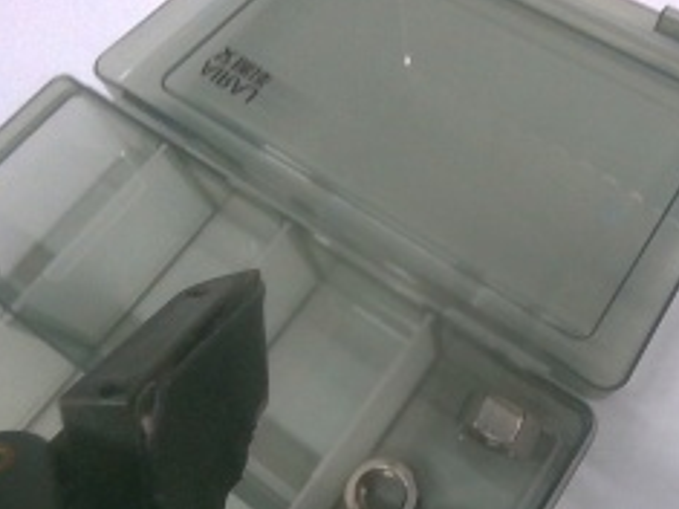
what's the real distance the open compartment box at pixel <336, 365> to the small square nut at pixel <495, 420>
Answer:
The open compartment box at pixel <336, 365> and the small square nut at pixel <495, 420> are 2.3 inches apart.
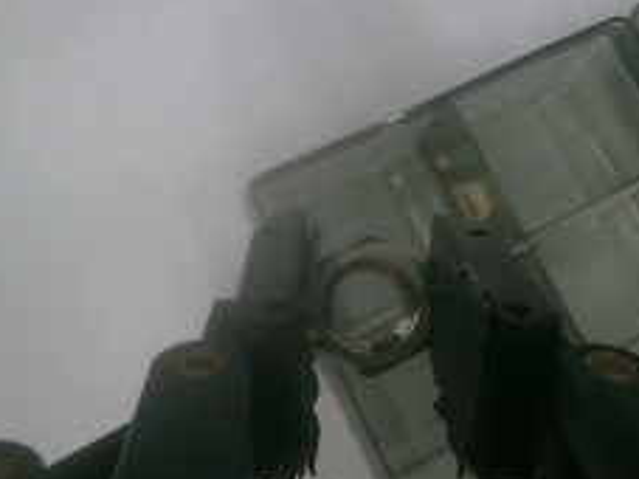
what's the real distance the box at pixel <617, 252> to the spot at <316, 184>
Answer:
The box at pixel <617, 252> and the spot at <316, 184> are 4.2 inches apart.
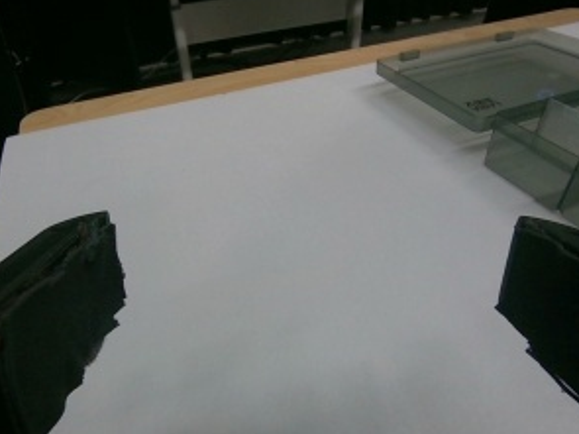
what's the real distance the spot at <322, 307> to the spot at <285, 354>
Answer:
The spot at <322, 307> and the spot at <285, 354> are 1.3 inches apart.
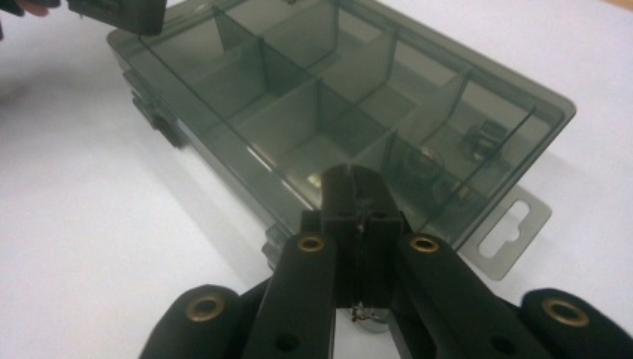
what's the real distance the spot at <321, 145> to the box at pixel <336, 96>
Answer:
The spot at <321, 145> and the box at pixel <336, 96> are 1.5 inches apart.
